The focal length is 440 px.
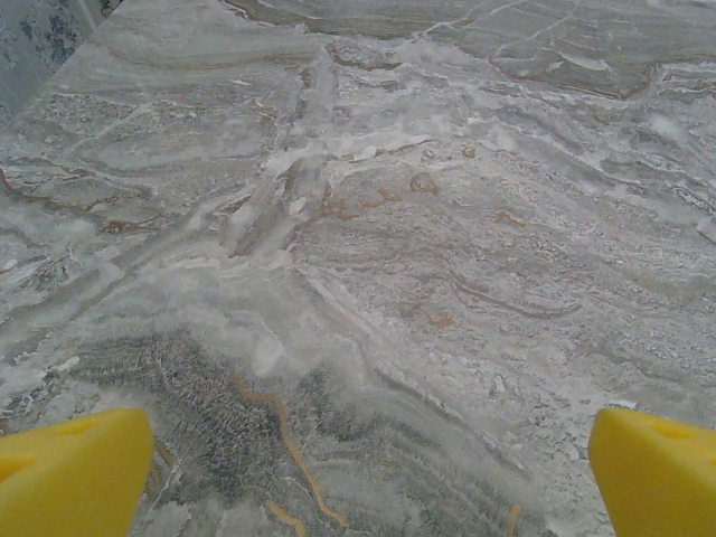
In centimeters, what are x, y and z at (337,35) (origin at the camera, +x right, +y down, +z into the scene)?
(-1.8, -16.1, 30.1)

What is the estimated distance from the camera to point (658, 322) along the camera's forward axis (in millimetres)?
166

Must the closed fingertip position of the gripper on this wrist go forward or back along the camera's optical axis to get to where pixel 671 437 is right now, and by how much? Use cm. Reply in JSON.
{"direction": "back", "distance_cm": 1.9}

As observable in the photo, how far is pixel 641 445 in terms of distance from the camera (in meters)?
0.076

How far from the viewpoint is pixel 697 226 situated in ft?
0.637

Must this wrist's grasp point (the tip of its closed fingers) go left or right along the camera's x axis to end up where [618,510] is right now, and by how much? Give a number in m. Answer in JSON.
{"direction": "right", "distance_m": 0.048}

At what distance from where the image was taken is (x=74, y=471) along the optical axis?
0.233 feet

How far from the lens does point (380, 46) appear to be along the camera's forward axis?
11.44 inches

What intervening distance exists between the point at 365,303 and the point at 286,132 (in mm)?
117

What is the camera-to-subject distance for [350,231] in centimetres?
19.6

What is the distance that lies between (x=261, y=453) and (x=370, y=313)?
6.3 cm

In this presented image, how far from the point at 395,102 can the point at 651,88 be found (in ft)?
0.503

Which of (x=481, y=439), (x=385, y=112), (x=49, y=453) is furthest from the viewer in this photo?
(x=385, y=112)

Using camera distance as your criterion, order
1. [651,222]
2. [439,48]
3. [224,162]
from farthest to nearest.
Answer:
1. [439,48]
2. [224,162]
3. [651,222]

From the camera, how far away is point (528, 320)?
0.550ft

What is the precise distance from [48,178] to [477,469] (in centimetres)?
23.8

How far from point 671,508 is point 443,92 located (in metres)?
0.237

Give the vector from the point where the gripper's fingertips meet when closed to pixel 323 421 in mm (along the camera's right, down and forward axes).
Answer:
(-15, 16, 54)

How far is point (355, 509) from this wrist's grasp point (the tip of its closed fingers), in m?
0.053

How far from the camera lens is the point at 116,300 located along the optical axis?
0.579 feet

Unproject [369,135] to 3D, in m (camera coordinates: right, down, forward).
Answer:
(0.003, -0.071, 0.235)

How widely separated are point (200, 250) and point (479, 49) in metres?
0.222

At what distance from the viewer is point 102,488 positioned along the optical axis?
7.8cm

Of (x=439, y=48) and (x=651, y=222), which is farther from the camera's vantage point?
(x=439, y=48)

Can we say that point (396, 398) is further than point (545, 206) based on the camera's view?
No

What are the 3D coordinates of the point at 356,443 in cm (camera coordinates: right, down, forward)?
(-0.2, 5.7, 14.2)
